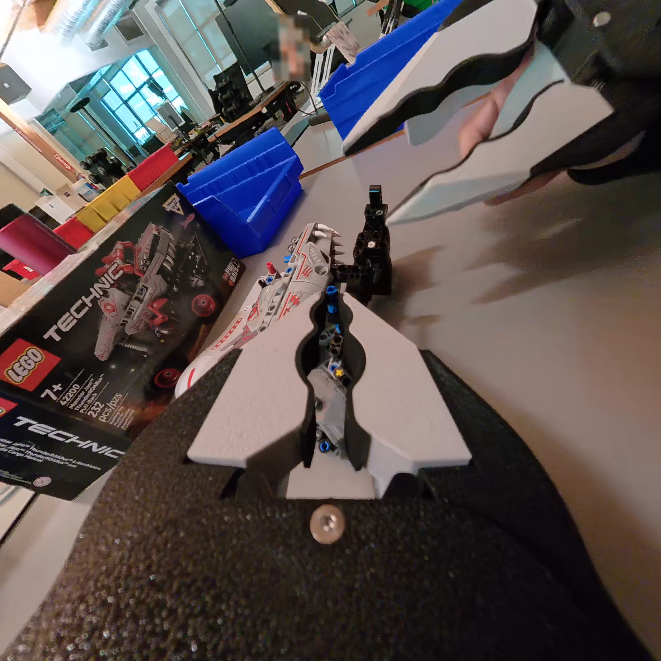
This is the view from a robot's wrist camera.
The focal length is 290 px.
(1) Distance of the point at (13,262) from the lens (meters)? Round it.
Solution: I'd say 1.41 m.
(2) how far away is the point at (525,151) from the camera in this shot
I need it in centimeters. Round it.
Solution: The depth is 13 cm.
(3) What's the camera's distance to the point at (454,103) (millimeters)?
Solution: The camera is 158 mm from the point at (454,103).
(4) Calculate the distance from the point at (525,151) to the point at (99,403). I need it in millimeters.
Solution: Looks like 348 mm.
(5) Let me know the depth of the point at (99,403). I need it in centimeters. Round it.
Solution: 25 cm or so.
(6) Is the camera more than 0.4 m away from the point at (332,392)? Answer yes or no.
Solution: no
